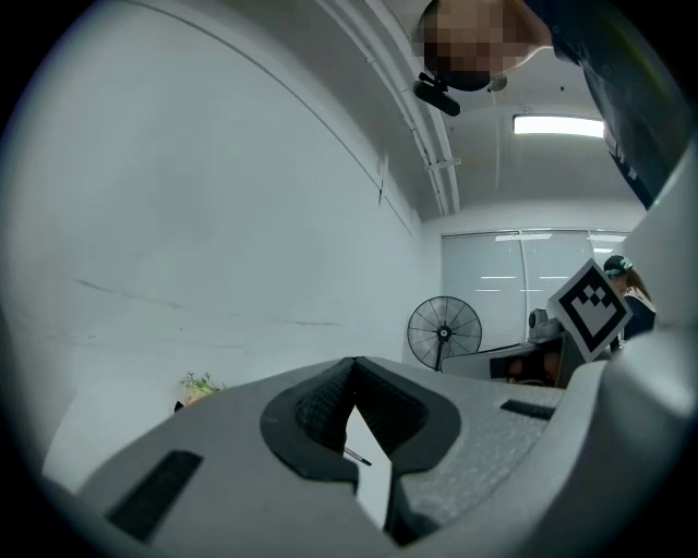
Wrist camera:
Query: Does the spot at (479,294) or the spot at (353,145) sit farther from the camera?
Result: The spot at (479,294)
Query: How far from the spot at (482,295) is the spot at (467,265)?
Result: Around 0.47 m
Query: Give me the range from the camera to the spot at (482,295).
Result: Around 1.80 m
